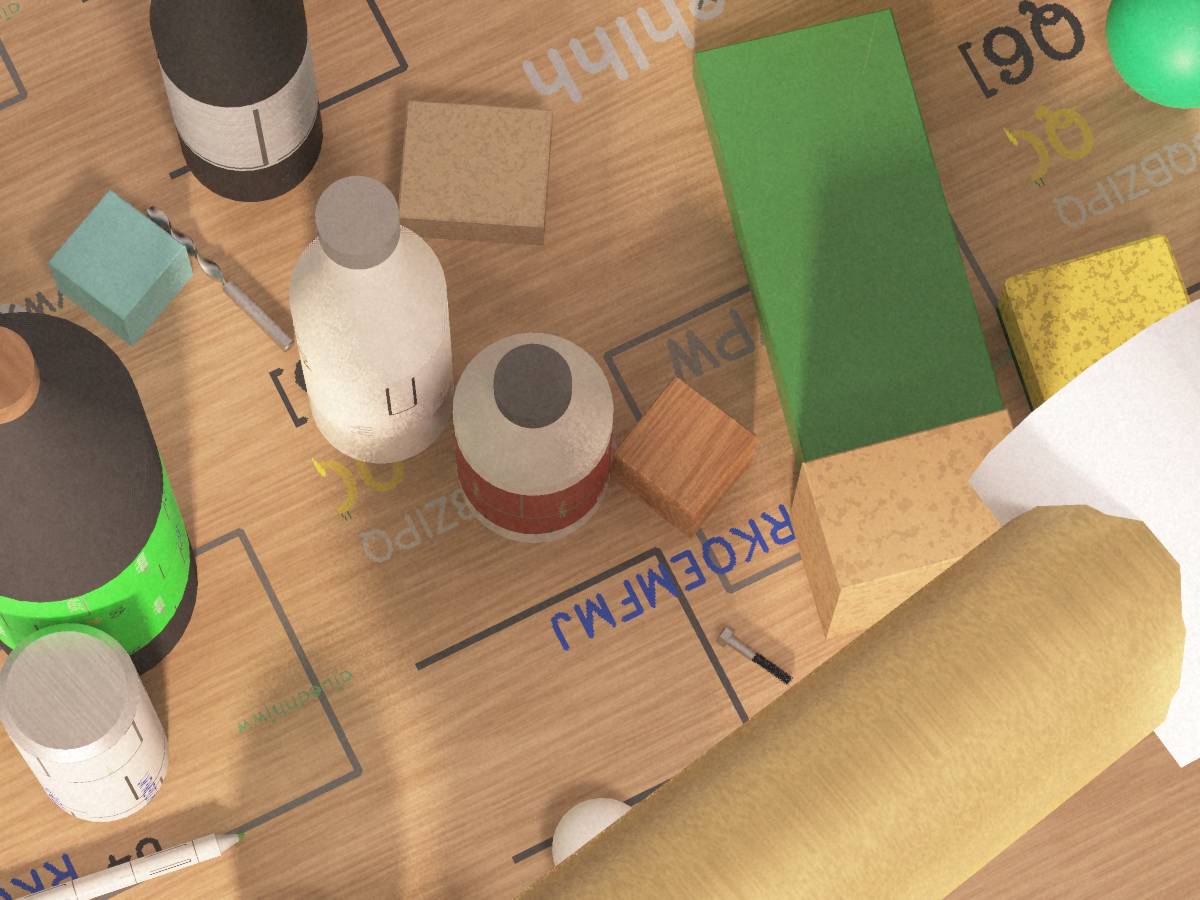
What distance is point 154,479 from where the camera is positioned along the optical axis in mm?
1472

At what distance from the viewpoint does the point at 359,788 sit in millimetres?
1631

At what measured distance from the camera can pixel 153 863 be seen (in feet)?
5.29

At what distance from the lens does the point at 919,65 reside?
1.72 metres

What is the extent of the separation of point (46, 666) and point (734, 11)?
0.43 m

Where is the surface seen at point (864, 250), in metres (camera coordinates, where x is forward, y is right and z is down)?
(1.664, 0.109, -0.082)

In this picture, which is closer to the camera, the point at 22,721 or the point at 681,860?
the point at 681,860

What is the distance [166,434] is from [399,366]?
6.55 inches

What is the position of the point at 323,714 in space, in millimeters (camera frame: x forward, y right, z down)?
(1639, -112, 107)

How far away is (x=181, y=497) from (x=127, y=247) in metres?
0.10

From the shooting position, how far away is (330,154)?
1.70m

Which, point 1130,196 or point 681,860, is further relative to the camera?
point 1130,196

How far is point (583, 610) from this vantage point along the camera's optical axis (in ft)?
5.42

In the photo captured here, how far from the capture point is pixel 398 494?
1663 millimetres

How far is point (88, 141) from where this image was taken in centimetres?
170.2

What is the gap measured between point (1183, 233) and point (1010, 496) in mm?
481

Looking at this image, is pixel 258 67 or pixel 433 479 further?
pixel 433 479

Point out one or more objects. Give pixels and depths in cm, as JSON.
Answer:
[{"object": "box", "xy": [845, 235], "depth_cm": 166.5}]
